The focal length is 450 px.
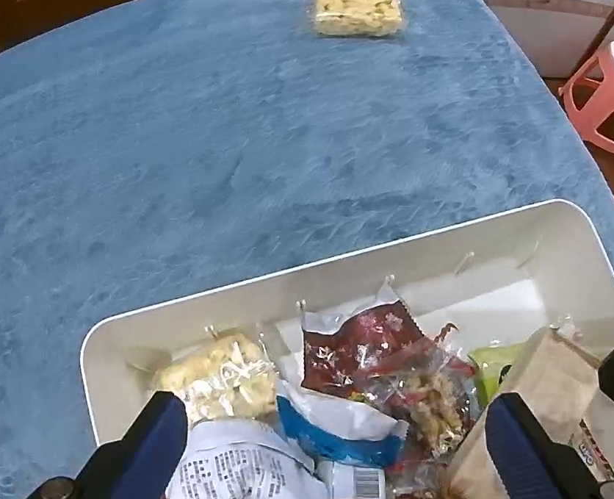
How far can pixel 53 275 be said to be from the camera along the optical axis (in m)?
0.316

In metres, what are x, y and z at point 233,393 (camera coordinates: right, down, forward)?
(-0.045, 0.087, 0.262)

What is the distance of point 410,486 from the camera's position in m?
0.237

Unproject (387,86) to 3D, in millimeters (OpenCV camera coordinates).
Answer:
(72, -150, 390)

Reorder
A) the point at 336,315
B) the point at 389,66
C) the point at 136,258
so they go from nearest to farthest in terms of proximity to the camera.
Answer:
the point at 336,315
the point at 136,258
the point at 389,66

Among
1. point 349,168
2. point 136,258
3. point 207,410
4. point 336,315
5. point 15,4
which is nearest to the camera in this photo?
point 207,410

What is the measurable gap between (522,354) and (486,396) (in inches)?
1.35

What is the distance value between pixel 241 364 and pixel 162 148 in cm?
19.6

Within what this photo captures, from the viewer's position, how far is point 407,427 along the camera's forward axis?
24.1 centimetres

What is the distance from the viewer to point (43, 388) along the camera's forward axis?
0.284 m

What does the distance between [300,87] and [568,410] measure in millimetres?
332

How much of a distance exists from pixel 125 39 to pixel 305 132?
0.767 feet

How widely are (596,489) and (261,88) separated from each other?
385 millimetres

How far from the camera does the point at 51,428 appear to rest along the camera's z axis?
0.896ft

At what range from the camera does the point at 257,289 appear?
241 mm

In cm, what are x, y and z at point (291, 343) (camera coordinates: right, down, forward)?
(-1.0, 6.3, 30.1)

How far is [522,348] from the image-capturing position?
0.839 ft

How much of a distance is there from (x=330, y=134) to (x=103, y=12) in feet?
1.061

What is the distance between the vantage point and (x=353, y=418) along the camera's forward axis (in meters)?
0.224

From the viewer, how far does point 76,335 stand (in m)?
0.299

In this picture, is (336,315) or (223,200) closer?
(336,315)

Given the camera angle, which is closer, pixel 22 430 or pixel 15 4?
pixel 22 430

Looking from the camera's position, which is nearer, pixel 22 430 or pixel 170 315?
pixel 170 315
